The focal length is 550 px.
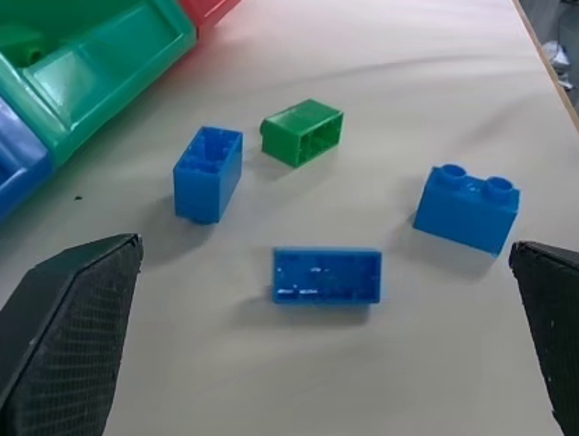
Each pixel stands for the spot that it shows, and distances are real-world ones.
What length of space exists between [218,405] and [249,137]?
0.464 ft

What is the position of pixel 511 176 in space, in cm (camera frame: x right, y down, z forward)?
(9.8, -1.8, 24.3)

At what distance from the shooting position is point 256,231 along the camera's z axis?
7.94 inches

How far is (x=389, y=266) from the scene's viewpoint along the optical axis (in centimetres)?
19.2

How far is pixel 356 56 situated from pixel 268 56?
0.055 m

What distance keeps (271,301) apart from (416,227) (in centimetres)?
6.9

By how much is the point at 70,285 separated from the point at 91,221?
13.1 cm

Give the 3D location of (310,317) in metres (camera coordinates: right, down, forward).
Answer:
(0.006, 0.031, 0.169)

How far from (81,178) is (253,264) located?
84 mm

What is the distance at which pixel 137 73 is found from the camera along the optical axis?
226mm

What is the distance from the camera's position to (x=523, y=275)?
0.100m

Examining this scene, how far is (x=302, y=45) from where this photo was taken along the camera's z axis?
13.84 inches

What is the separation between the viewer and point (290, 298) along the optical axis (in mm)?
169

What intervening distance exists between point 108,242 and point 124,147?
0.507 ft

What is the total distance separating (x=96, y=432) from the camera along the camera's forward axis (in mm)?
78

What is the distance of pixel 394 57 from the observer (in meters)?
0.345

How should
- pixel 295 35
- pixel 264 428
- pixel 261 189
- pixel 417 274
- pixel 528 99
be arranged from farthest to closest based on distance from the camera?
pixel 295 35 → pixel 528 99 → pixel 261 189 → pixel 417 274 → pixel 264 428

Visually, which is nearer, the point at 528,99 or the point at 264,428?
the point at 264,428

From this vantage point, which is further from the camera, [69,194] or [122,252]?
[69,194]

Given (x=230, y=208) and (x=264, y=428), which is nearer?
(x=264, y=428)

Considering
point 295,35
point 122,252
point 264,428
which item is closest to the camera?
point 122,252

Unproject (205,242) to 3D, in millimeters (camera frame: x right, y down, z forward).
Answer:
(-30, 9, 194)

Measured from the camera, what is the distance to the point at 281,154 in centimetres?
23.9
